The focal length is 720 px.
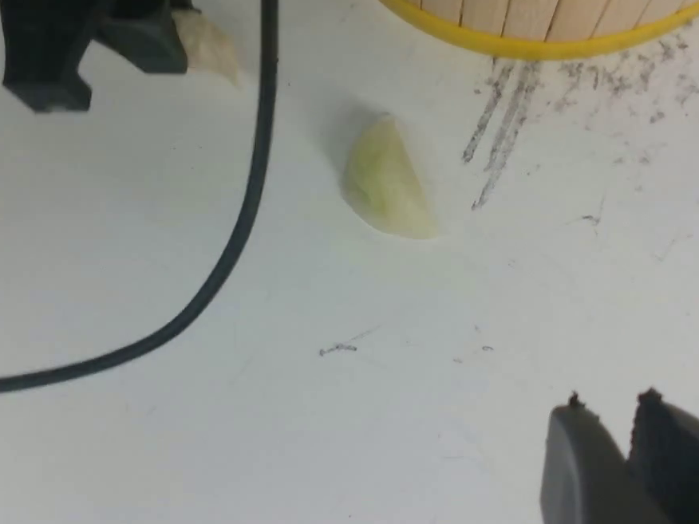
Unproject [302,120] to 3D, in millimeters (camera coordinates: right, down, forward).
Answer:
(-22, -66, 338)

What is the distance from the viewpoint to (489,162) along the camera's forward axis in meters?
0.326

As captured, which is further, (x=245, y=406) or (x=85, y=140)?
(x=85, y=140)

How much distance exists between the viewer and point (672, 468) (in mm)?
93

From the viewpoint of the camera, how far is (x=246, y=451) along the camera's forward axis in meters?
0.310

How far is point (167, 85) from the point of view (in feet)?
1.143

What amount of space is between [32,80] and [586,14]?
21.1 cm

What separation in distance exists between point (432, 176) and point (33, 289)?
191mm

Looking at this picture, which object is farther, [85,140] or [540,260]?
[85,140]

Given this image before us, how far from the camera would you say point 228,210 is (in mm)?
333

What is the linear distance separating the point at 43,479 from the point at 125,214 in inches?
4.90

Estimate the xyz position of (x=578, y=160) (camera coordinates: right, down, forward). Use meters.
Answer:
(0.100, -0.044, 0.323)

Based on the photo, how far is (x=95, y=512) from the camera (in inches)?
12.22

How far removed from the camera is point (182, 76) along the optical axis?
13.71 inches

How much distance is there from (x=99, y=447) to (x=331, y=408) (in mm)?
105

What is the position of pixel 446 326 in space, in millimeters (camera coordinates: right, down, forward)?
(42, 28, 313)

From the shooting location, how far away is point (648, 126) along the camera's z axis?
1.060 ft

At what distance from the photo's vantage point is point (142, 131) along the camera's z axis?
1.130 feet

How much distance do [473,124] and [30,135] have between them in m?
0.211

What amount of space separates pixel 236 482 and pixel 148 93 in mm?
187

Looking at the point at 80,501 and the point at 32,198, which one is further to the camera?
the point at 32,198
